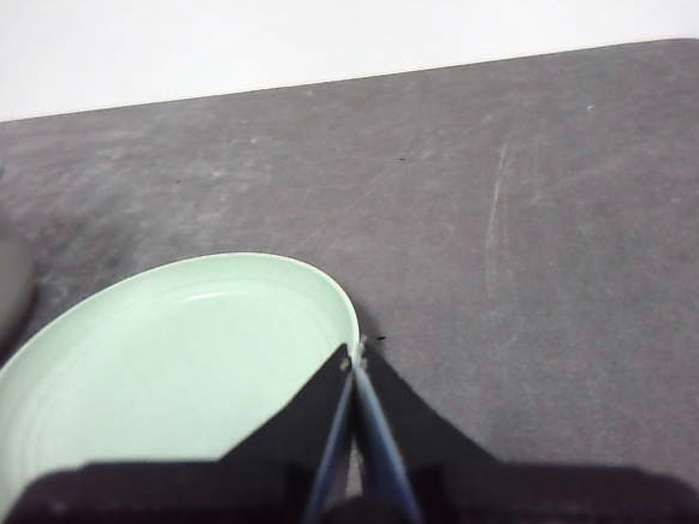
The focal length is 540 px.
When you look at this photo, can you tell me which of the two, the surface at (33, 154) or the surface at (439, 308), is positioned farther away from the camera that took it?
the surface at (33, 154)
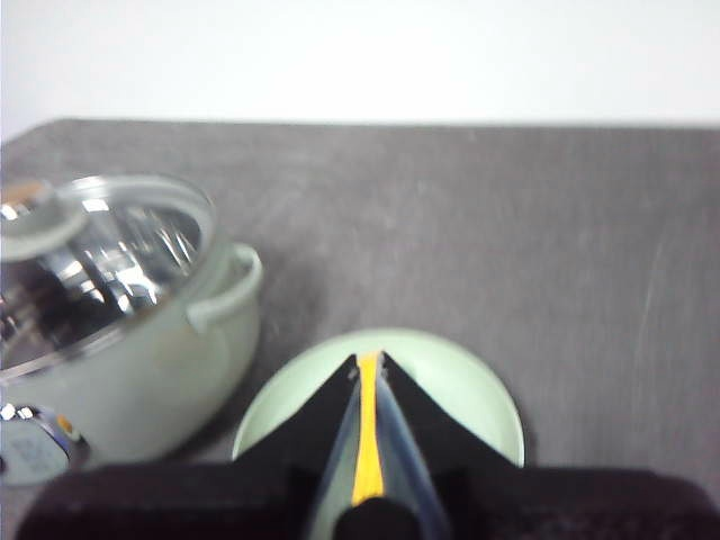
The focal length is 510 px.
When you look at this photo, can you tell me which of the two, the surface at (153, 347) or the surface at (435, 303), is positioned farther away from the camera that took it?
the surface at (435, 303)
